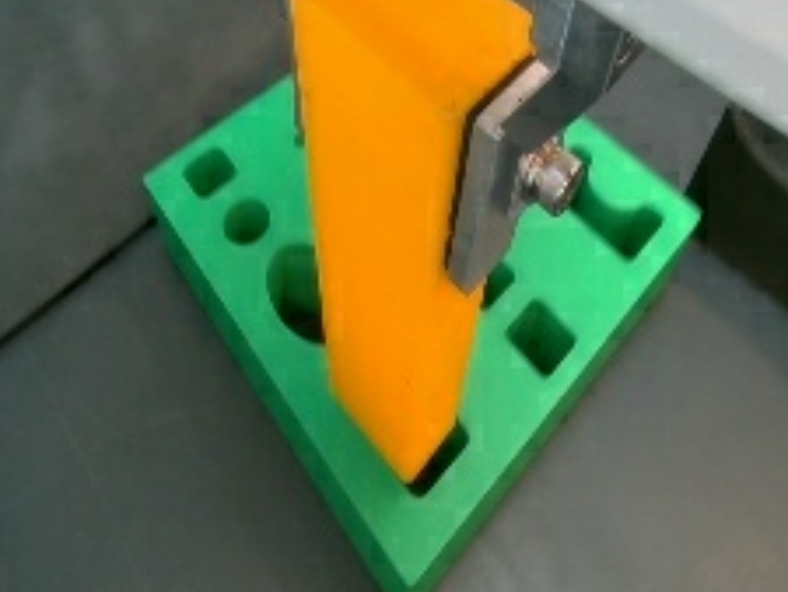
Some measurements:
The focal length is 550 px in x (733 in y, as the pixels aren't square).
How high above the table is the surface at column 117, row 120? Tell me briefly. It's 4.4 cm up.
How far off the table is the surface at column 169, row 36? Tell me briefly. Its height is 6.0 cm.
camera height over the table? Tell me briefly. It's 27.8 cm up.
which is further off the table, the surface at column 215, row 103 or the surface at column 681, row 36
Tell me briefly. It's the surface at column 681, row 36.
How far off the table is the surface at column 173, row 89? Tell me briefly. Its height is 4.2 cm.
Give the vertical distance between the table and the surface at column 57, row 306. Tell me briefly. Its height is 0.0 cm.
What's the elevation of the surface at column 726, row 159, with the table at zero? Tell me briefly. Its height is 5.0 cm.
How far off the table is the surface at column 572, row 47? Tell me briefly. Its height is 21.9 cm.
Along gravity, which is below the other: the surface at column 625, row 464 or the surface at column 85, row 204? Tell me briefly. It's the surface at column 625, row 464.
